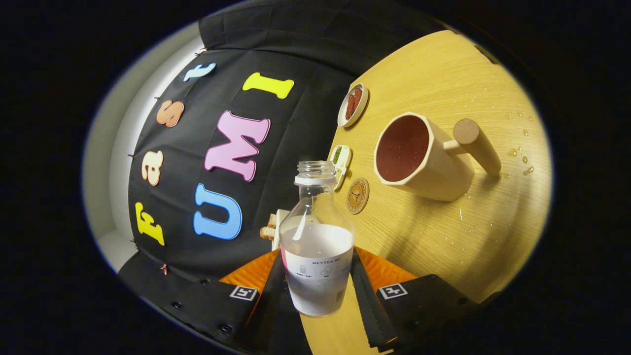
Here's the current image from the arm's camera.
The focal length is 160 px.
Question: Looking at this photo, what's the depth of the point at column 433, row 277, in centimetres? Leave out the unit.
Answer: 6.4

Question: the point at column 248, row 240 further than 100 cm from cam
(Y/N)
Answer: N

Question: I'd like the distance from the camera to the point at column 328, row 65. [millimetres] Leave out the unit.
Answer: 754

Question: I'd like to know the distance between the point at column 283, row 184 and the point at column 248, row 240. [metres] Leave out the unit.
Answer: 0.397

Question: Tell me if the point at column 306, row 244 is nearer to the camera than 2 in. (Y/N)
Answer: N

